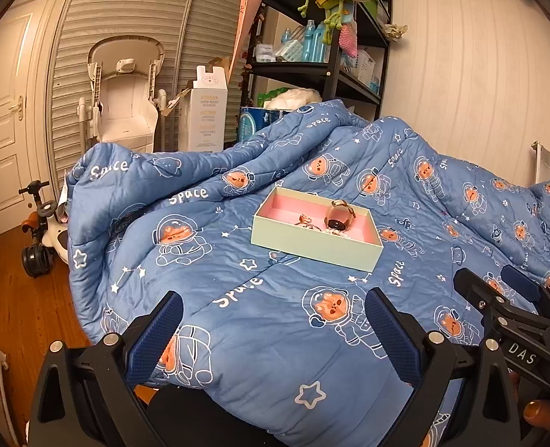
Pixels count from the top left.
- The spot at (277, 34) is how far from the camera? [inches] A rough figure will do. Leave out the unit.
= 61
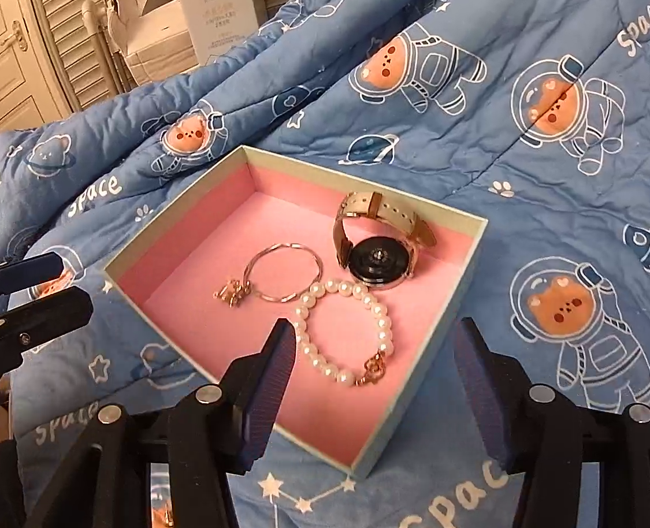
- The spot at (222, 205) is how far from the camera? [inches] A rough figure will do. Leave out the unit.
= 11
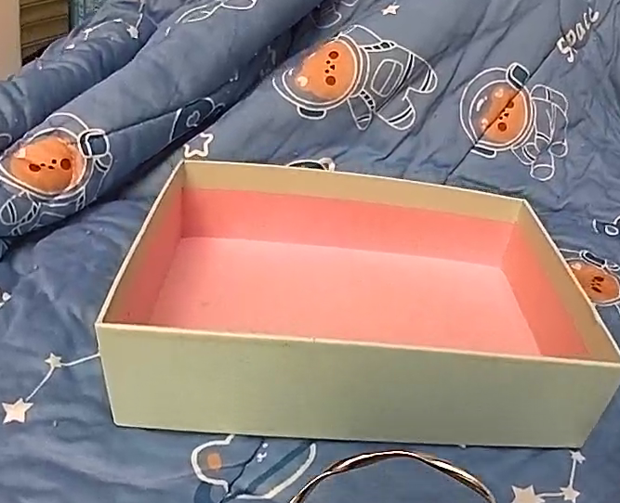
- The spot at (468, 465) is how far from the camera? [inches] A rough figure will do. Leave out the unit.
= 8
